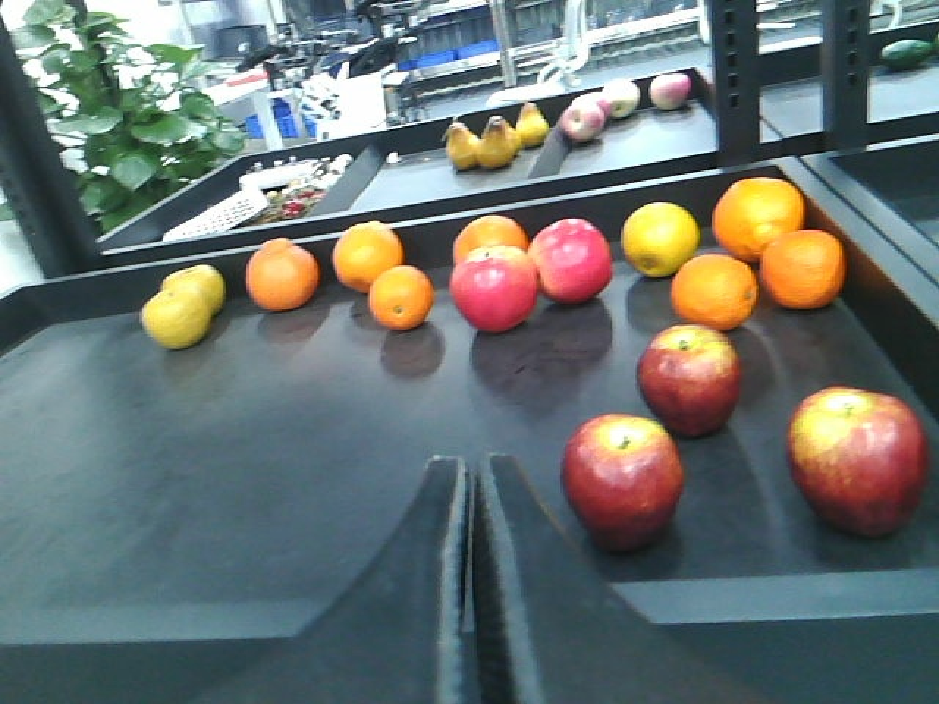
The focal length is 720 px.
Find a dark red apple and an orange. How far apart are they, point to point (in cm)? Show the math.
Dark red apple: at (859, 453), depth ~ 40.3 cm
Orange: at (712, 286), depth ~ 66.4 cm
Difference in the image plane ~ 10.8 cm
Depth difference = 66.4 - 40.3 = 26.1 cm
Distance = sqrt(difference in the image plane**2 + depth difference**2) = sqrt(10.8**2 + 26.1**2) = 28.2 cm
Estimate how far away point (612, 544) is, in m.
0.453
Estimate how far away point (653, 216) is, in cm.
80.7
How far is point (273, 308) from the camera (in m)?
0.906
